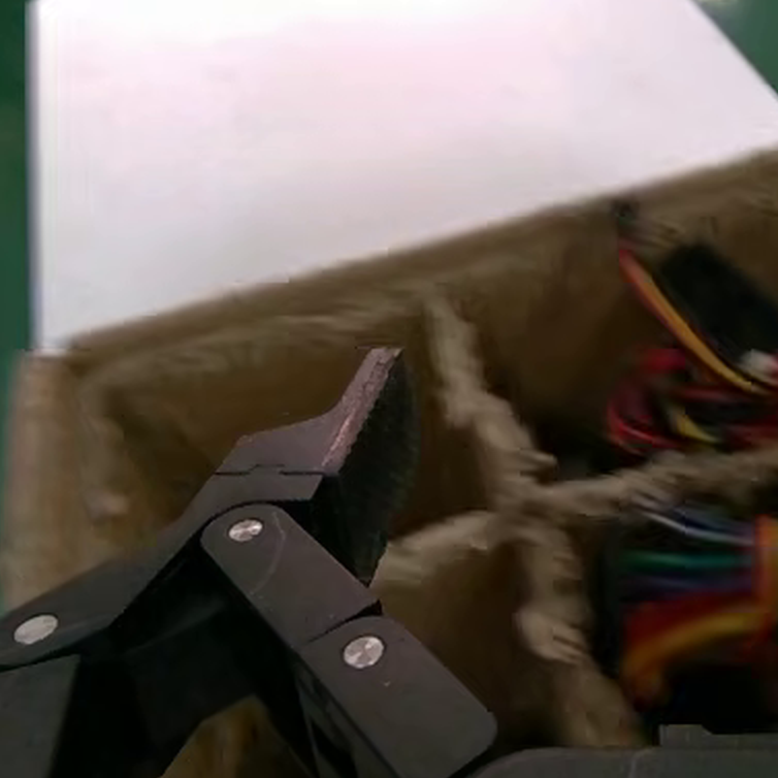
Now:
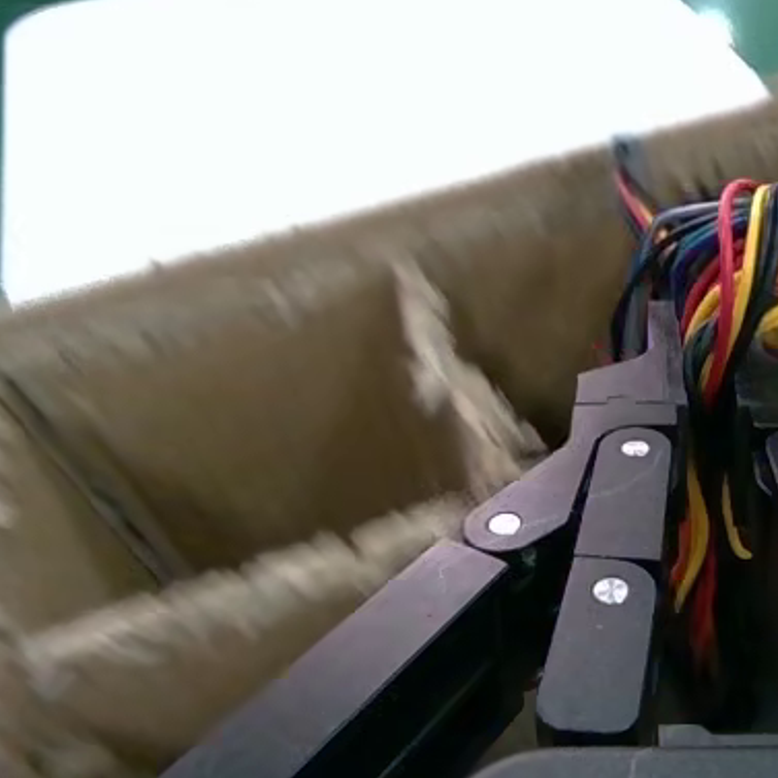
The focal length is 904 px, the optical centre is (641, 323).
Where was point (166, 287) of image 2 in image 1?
[243, 318]
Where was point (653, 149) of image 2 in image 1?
[651, 207]
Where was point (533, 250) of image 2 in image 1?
[548, 288]
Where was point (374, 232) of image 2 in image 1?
[412, 270]
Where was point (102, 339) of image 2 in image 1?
[188, 358]
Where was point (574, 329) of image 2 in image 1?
[580, 351]
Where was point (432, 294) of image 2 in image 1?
[462, 328]
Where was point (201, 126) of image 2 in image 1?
[220, 98]
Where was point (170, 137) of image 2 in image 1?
[191, 108]
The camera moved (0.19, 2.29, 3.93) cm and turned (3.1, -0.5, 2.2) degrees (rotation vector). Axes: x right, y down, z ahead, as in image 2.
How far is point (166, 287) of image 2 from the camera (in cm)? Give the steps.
Match in image 1: (243, 318)
Lens distortion: small
Without the rotation = (243, 318) rotated by (-3.1, 0.5, -2.2) degrees = (253, 382)
Disparity in y = 382 - 287 = 95 px
Pixels from centre = 382 - 323 = 59 px
Depth = (focal length · move down - pixels from centre · move ahead) / disparity = (904 · 2.29 - 59 · 3.93) / 95 = (2070.16 - 231.87) / 95 = 1838.29 / 95 = 19.4 cm
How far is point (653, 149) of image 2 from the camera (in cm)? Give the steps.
Match in image 1: (651, 207)
Lens distortion: small
Without the rotation = (651, 207) rotated by (-3.1, 0.5, -2.2) degrees = (655, 256)
Disparity in y = 256 - 149 = 107 px
Pixels from centre = 256 - 323 = -67 px
Depth = (focal length · move down - pixels from centre · move ahead) / disparity = (904 · 2.29 - (-67) · 3.93) / 107 = (2070.16 - (-263.31)) / 107 = 2333.47 / 107 = 21.8 cm
